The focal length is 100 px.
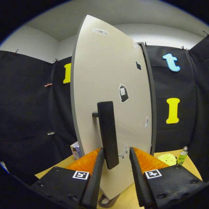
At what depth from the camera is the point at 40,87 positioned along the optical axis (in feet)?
3.07

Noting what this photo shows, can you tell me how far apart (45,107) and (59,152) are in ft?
2.17

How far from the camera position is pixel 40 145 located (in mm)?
787

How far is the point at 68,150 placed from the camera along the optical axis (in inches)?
38.90

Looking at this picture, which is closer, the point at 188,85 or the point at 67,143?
the point at 188,85

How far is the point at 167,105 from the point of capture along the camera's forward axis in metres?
0.80

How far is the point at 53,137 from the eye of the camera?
985 mm

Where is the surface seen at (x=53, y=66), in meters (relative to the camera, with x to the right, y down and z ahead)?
(-0.726, -0.601, 1.099)

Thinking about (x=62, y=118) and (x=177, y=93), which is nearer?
(x=177, y=93)

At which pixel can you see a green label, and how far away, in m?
(182, 156), 0.357 m

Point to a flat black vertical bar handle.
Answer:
(107,132)

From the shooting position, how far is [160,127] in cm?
81.8

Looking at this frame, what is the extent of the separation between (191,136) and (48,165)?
174.4cm

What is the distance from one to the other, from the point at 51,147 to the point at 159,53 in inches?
70.91

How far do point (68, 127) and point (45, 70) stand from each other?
89.0 centimetres

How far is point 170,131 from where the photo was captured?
0.78 meters

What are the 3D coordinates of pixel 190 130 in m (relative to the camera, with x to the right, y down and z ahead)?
(0.937, 0.324, 0.687)

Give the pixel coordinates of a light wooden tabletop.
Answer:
(191, 167)

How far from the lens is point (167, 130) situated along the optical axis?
31.14 inches
